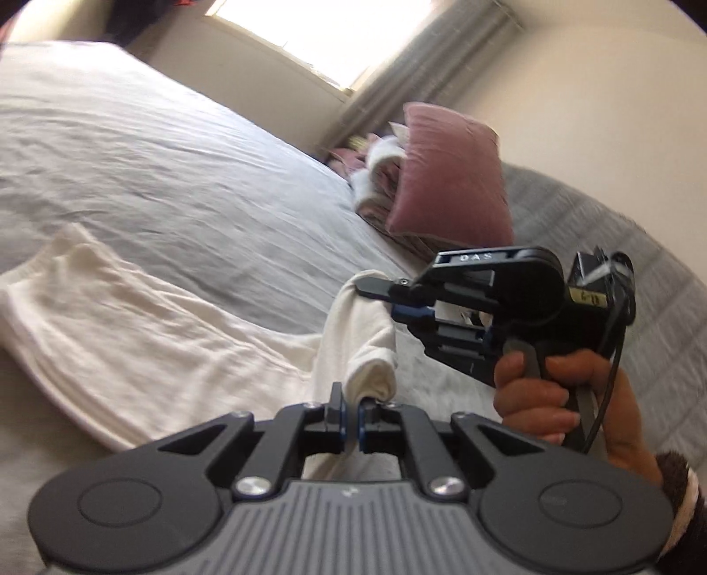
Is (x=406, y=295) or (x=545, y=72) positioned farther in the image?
(x=545, y=72)

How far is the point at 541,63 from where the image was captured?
1541 mm

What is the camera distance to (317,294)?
0.434m

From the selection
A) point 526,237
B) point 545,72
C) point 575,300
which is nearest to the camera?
point 575,300

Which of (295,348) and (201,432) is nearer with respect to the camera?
(201,432)

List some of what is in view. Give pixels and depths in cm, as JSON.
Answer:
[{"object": "grey quilted headboard", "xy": [620, 244], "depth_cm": 82.6}, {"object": "pink pillow", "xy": [446, 177], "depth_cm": 92.5}, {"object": "grey bed sheet", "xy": [177, 186], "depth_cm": 39.8}, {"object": "cream-white garment", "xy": [133, 327], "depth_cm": 19.1}]

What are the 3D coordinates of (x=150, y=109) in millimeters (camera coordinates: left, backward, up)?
(487, -582, 491)

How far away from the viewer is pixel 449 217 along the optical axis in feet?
3.018

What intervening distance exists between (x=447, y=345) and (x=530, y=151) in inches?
66.77

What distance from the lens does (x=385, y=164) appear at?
1051 millimetres

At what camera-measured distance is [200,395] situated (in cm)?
19.6

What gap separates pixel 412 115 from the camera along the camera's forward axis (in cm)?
109.5

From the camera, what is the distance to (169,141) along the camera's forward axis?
0.501 m

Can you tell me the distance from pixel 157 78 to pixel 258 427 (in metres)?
1.512

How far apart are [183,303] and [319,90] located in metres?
2.509

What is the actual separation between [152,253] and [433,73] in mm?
2662

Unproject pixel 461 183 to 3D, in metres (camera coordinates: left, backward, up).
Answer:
(-0.337, -0.920, 0.392)

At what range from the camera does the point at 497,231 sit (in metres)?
0.912
